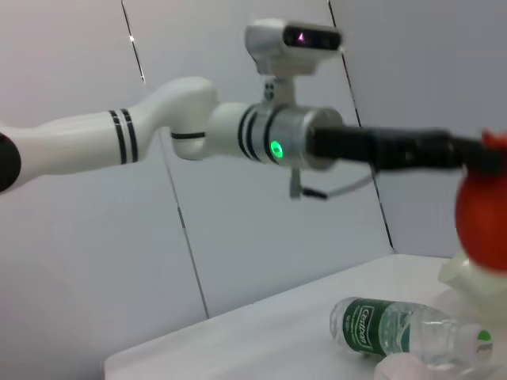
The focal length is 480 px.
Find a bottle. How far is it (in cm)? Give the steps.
Position in the image: (367, 326)
Edges: (330, 319), (491, 344)
Span in pixels = sqrt((491 - 330)**2 + (344 - 319)**2) = 163 px
Real span ~ 17.4 cm
Depth = focal length * real span / span in pixels = 480 * 17.4 / 163 = 51.2 cm
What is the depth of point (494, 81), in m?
0.69
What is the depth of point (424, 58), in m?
0.80
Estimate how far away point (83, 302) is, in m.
0.85
